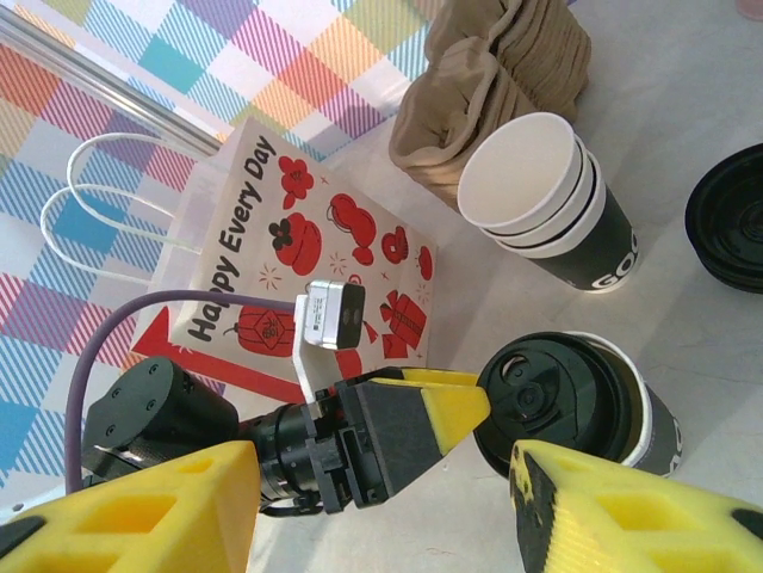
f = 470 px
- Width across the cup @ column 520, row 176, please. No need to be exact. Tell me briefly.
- Somewhere near 84 mm.
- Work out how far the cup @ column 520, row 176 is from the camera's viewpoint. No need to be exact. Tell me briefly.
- The cup @ column 520, row 176 sits about 317 mm away.
